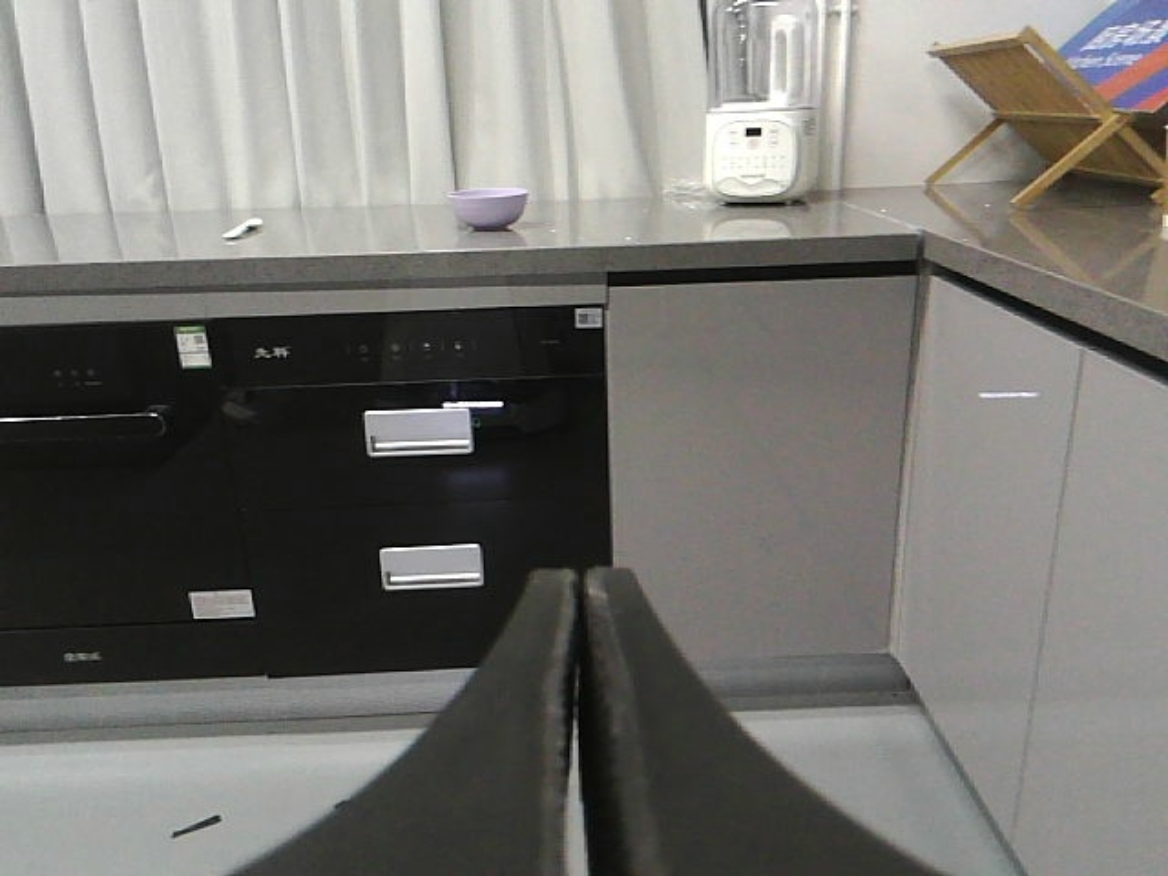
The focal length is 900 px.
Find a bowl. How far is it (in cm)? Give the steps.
Pixel: (490, 205)
Opposite edges: (453, 209), (524, 209)
Size in pixels = 524 − 453 = 71 px
Actual size ≈ 11.3 cm
Depth = focal length × actual size / size in pixels = 900 × 11.3 / 71 = 143.2 cm
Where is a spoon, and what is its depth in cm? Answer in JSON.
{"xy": [243, 227], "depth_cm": 153.9}
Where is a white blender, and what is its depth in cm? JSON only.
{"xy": [761, 101], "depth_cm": 163.6}
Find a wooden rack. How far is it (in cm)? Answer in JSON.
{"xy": [1050, 110], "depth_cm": 156.4}
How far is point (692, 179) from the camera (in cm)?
189.1
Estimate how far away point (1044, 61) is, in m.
1.387
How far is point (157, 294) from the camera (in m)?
1.311
